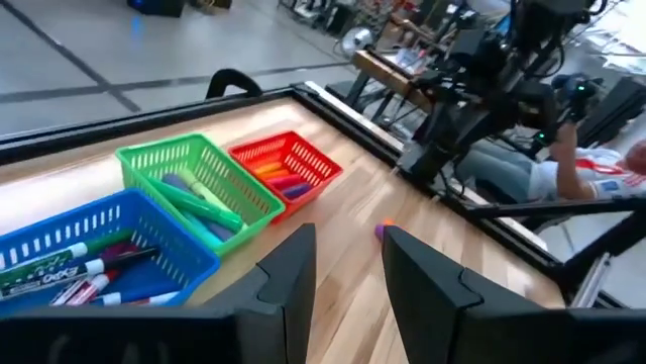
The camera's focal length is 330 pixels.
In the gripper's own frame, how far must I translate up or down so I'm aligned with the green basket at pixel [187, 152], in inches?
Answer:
down: 1.7
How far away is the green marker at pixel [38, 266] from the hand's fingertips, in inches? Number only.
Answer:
10.4
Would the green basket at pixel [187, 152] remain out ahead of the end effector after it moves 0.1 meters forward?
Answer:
Yes.
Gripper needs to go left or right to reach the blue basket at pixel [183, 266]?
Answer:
left
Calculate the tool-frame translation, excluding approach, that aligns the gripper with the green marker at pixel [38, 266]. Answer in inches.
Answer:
left: 8.8, then down: 3.3
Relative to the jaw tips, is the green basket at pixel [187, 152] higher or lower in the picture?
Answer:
Higher.
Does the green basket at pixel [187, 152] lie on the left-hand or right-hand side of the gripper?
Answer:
left
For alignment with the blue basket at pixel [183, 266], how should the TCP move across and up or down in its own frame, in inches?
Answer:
left: 5.5, then down: 4.6
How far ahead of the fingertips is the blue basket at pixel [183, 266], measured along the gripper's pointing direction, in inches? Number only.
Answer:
6.2
